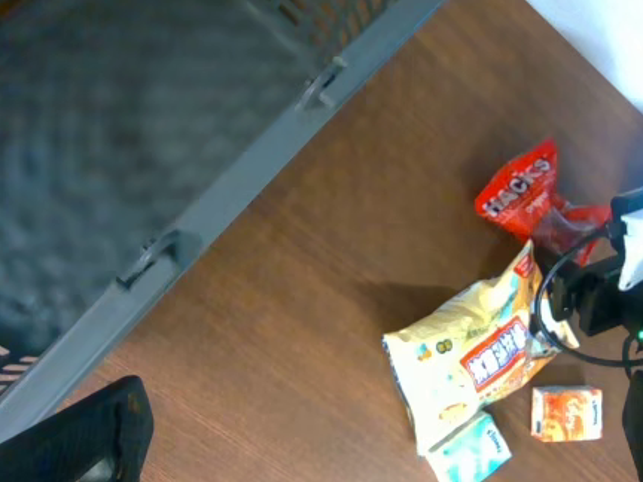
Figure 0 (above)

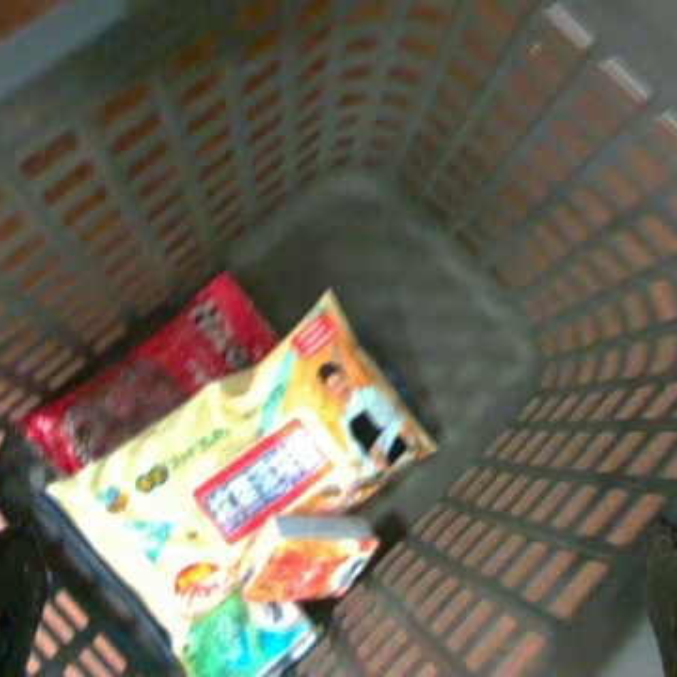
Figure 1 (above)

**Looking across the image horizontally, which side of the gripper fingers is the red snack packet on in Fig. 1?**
left

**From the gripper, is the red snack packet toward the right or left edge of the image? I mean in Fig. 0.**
right

